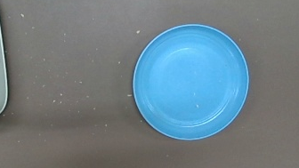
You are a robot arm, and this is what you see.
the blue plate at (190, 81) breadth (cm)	19.9
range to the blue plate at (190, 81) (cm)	60.3
